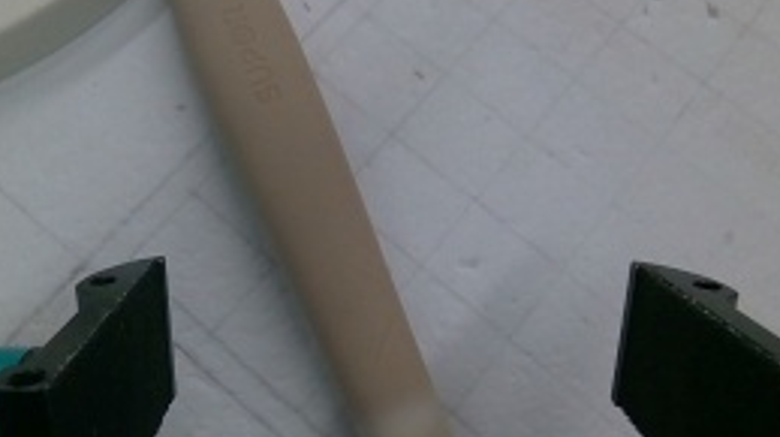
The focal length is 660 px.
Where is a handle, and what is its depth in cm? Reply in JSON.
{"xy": [245, 49], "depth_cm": 13.5}
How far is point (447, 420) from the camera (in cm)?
13.1
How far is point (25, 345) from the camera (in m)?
0.132
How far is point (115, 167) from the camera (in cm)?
14.3
